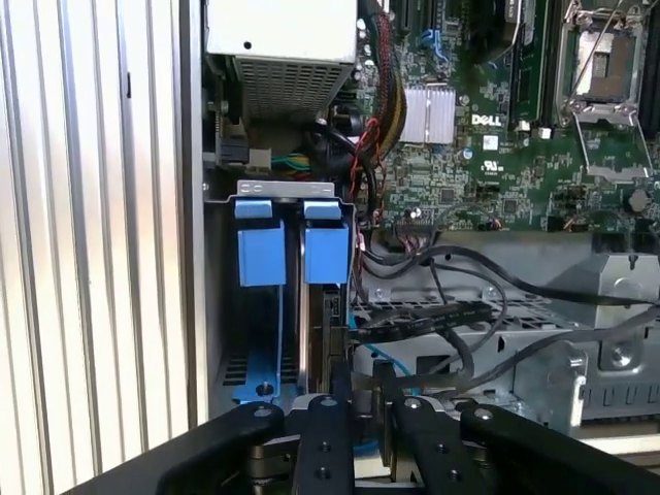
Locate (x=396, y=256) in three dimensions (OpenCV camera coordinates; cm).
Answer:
(5.5, 0.3, 33.7)

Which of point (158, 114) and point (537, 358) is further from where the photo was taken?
point (158, 114)

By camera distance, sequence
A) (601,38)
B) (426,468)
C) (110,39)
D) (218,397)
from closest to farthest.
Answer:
1. (426,468)
2. (218,397)
3. (110,39)
4. (601,38)

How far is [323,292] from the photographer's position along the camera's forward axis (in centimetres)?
19.7

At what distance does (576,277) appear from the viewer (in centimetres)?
30.3

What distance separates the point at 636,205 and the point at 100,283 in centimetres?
46.2

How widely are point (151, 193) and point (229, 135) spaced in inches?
5.93

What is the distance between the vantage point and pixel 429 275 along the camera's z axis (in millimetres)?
354

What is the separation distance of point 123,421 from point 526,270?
14.74 inches

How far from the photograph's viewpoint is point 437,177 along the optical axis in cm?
33.5

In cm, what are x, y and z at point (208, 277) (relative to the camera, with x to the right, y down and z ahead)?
(-5.5, 1.1, 18.5)

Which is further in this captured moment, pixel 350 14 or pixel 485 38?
pixel 485 38

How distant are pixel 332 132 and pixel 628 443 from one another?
240 mm

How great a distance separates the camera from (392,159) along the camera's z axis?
328 millimetres

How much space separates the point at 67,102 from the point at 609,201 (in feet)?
1.494

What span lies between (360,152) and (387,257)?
11.9 cm

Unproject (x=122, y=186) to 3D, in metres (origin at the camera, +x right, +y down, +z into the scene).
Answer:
(-0.161, -0.052, 0.315)

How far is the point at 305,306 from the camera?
7.79 inches

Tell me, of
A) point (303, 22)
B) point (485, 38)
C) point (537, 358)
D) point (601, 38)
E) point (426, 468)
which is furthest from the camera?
point (601, 38)

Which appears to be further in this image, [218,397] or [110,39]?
[110,39]

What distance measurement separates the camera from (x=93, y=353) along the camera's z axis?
324 mm

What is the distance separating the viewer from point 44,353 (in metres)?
0.317

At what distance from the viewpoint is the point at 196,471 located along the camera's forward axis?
0.086m
